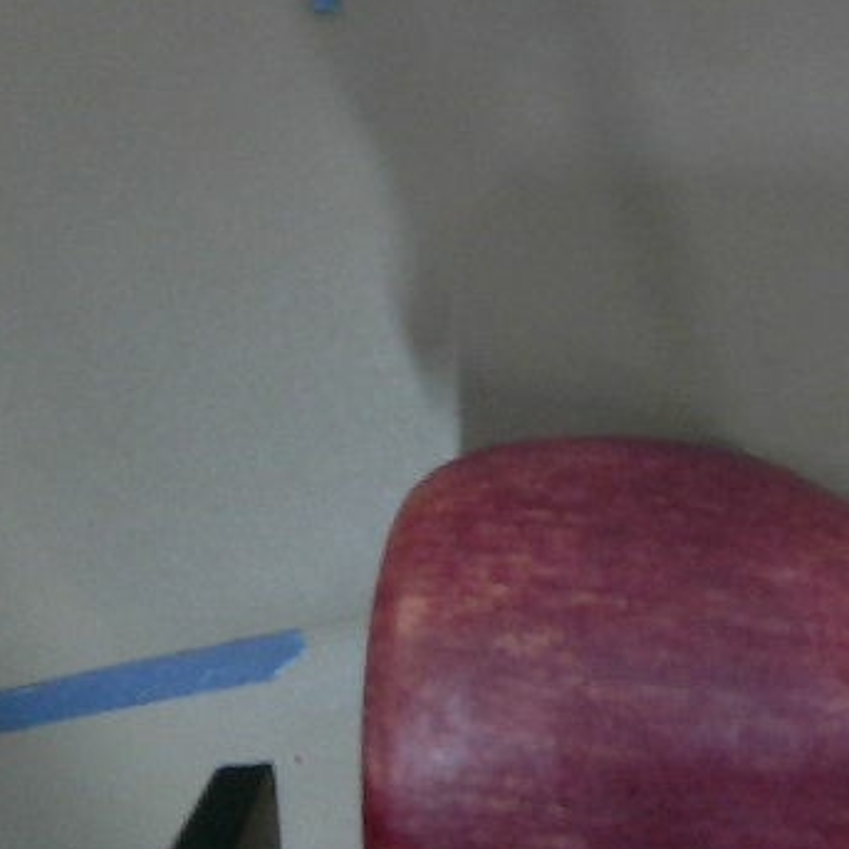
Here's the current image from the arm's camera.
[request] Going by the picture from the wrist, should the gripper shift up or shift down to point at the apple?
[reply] up
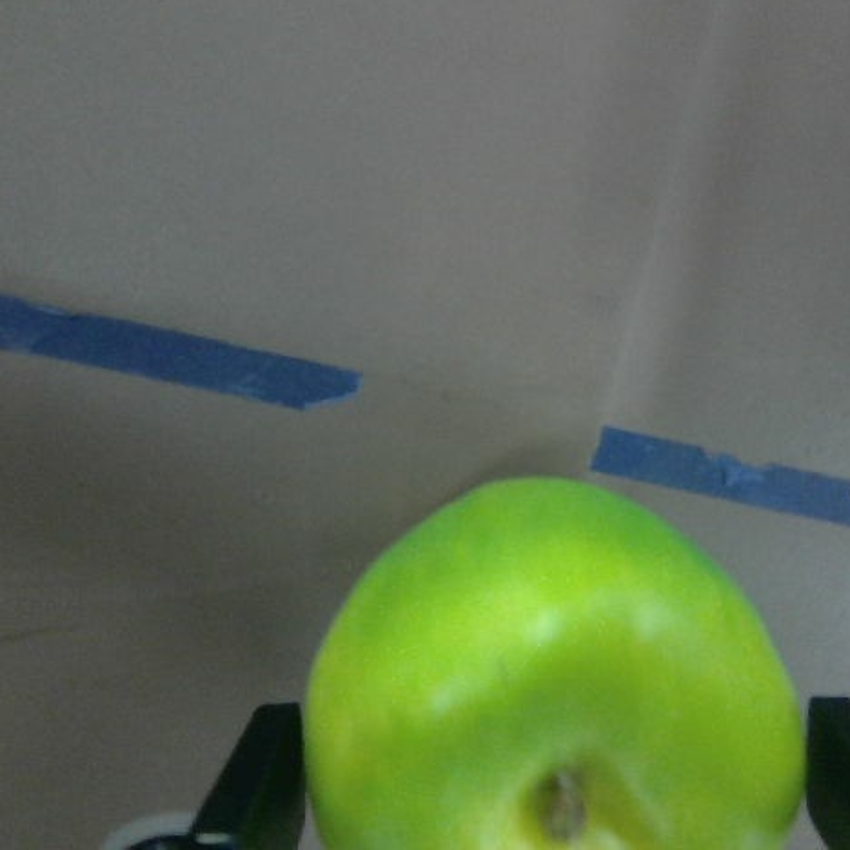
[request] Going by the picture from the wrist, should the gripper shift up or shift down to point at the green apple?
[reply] up
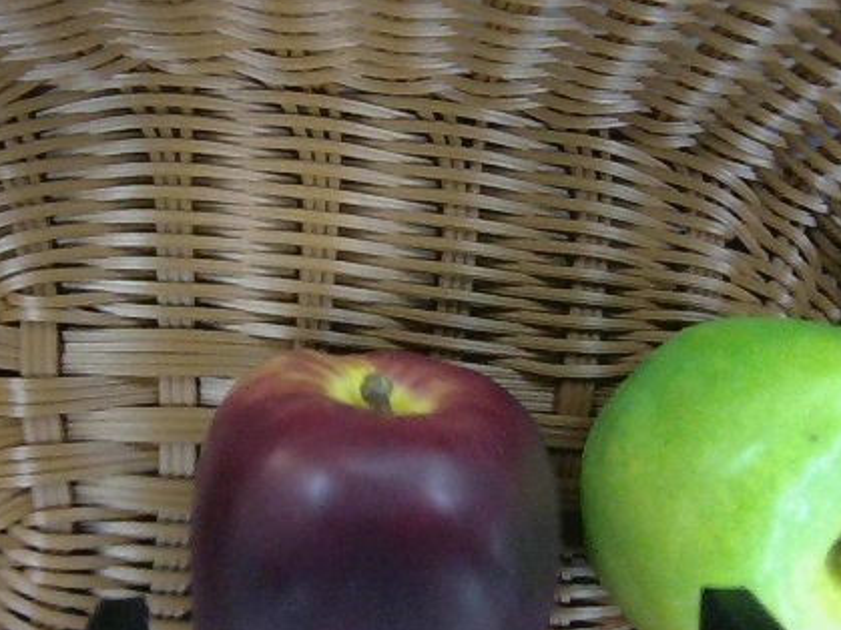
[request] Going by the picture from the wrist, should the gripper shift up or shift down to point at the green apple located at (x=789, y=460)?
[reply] up
